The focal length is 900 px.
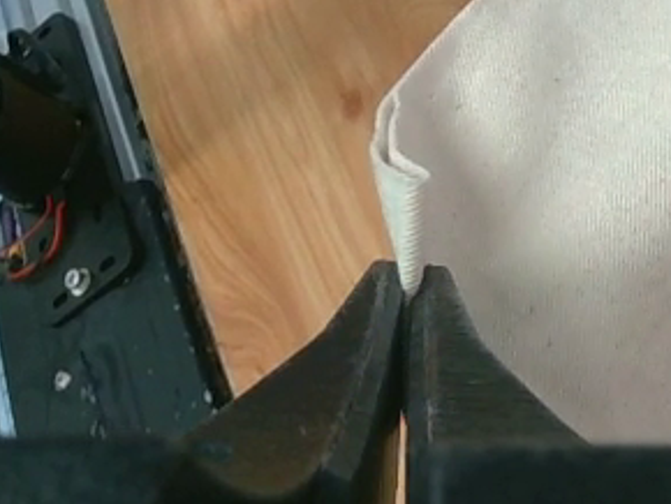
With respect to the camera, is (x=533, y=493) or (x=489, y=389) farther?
(x=489, y=389)

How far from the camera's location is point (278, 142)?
458mm

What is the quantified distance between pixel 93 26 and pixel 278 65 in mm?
160

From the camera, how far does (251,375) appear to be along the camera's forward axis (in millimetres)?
429

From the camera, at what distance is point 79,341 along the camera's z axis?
19.40 inches

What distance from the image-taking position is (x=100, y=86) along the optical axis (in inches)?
21.47

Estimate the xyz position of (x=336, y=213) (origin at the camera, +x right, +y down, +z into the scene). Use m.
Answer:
(0.001, -0.018, 0.425)

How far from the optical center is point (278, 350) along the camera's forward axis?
1.391 feet

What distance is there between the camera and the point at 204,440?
0.081 m

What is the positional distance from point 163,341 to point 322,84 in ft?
0.491

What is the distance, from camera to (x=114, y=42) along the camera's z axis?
560mm

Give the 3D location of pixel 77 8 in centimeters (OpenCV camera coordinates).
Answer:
(-16.2, -15.6, 58.2)

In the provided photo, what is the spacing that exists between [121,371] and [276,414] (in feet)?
1.317

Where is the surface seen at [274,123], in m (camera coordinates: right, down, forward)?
(-0.030, -0.066, 0.463)

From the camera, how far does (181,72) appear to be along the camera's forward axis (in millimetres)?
513

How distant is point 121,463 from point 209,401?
0.411m

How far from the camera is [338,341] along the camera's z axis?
109 mm

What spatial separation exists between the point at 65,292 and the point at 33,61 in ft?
0.478

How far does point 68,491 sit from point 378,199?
38.2 cm
